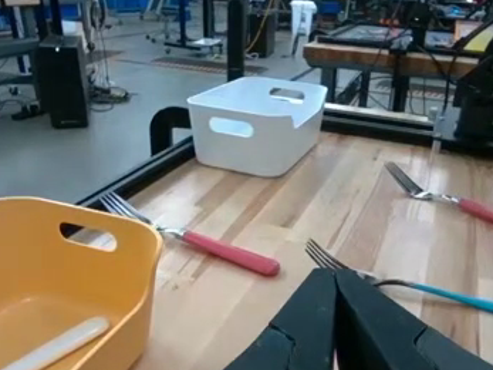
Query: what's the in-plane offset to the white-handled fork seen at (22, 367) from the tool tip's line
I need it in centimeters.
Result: Left: 17.4 cm; down: 12.6 cm.
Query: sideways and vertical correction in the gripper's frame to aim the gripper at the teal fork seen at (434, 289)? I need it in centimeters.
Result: Right: 10.0 cm; down: 12.9 cm.
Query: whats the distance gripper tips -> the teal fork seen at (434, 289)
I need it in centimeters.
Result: 28.0 cm.
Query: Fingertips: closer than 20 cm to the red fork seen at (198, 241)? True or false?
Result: False.
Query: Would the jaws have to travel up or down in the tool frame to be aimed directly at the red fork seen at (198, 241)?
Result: Down.
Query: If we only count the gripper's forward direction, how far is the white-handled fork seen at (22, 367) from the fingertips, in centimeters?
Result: 12.8 cm.
